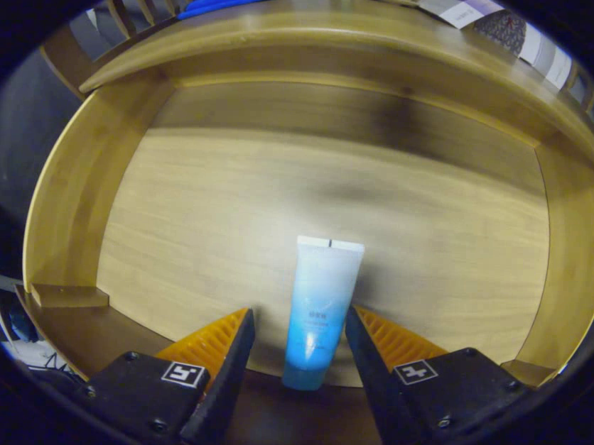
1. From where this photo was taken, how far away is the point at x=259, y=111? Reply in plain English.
Estimated at 19.7 centimeters.
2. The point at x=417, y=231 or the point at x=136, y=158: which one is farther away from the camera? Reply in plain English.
Probably the point at x=136, y=158.
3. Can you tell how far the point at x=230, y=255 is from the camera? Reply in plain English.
The point at x=230, y=255 sits about 16.3 centimeters away.
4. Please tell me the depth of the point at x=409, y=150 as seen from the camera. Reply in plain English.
The point at x=409, y=150 sits about 17.4 centimeters away.
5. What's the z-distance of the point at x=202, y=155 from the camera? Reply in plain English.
Looks like 18.9 centimeters.
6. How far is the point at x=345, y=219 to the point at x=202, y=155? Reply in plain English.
About 14.2 centimeters apart.
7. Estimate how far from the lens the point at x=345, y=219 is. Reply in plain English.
Depth: 16.4 centimeters.
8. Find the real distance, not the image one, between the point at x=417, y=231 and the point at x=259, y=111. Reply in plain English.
18.9 centimeters
